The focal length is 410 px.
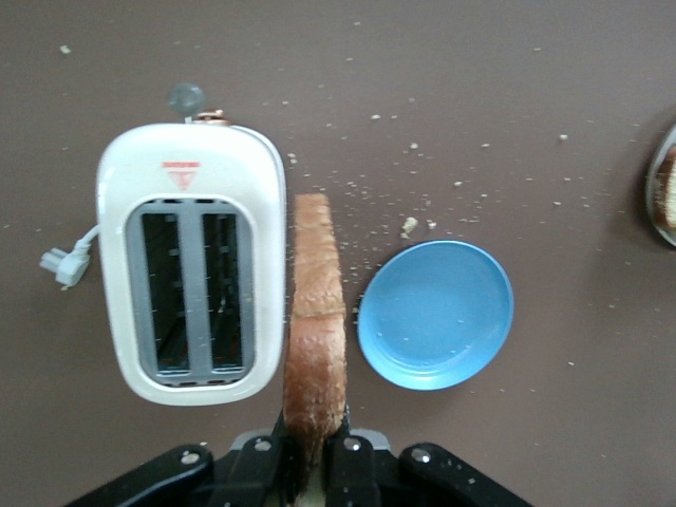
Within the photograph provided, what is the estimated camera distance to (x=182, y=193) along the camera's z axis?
0.281m

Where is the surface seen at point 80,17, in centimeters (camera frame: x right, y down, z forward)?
(-24.3, -22.4, 37.9)

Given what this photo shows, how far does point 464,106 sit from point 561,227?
0.204 metres

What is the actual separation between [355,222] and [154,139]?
0.250m

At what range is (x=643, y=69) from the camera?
478 mm

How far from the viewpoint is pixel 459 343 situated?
536 mm

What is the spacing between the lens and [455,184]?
480mm

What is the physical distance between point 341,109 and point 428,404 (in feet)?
1.307

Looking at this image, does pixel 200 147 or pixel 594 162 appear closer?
pixel 200 147

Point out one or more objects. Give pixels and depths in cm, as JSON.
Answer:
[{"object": "grainy bread slice", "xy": [315, 349], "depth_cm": 11.3}, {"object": "glossy toaster", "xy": [190, 180], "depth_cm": 27.9}]

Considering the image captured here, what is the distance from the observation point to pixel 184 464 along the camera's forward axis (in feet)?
0.348

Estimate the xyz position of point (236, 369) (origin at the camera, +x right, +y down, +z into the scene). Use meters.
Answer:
(-0.085, 0.089, 0.328)

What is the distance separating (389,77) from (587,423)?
57.8 cm

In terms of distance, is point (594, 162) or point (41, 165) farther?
point (594, 162)

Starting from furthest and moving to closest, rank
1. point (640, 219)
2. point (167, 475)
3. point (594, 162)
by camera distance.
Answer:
point (640, 219) > point (594, 162) > point (167, 475)

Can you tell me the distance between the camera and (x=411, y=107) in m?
0.449

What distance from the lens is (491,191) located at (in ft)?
1.607

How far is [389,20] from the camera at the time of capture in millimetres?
422
